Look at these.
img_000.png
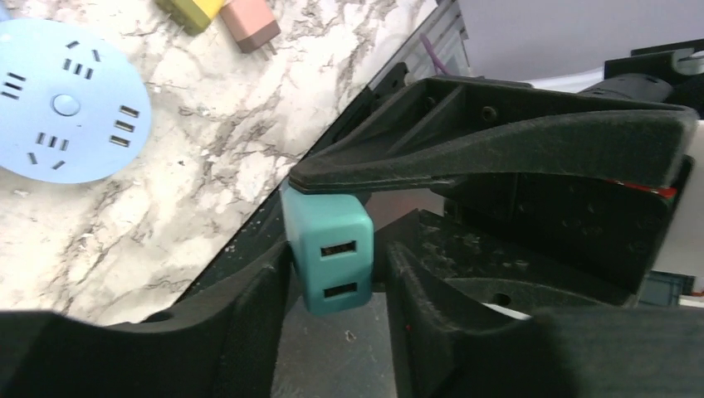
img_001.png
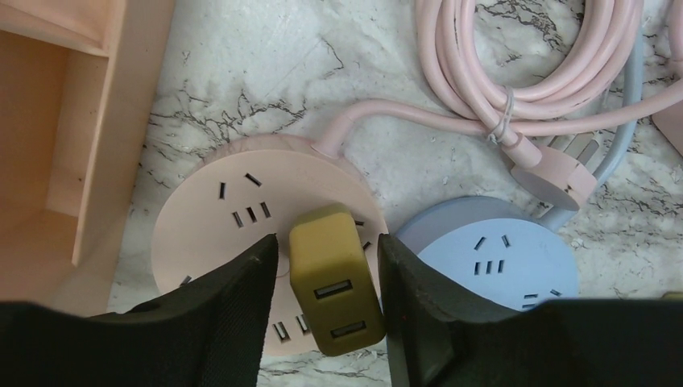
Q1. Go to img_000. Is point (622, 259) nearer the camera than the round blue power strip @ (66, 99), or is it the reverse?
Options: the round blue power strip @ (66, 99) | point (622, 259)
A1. point (622, 259)

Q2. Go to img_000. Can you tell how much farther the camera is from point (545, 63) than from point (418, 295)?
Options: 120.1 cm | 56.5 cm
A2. 56.5 cm

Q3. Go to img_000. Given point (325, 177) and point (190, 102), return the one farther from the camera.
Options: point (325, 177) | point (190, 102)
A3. point (190, 102)

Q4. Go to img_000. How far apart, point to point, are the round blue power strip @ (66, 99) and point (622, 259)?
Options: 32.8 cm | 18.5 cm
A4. 32.8 cm

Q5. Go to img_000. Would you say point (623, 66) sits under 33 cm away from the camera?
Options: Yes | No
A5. Yes

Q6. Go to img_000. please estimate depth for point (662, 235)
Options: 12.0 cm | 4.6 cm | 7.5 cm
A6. 12.0 cm

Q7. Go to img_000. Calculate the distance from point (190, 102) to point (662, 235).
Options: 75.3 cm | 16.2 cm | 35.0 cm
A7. 35.0 cm

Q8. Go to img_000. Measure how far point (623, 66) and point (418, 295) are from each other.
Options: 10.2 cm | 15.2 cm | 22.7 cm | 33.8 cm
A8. 22.7 cm

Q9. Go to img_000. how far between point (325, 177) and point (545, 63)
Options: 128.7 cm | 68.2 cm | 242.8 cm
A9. 68.2 cm

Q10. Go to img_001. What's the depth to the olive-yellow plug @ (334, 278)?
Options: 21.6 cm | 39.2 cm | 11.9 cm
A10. 11.9 cm

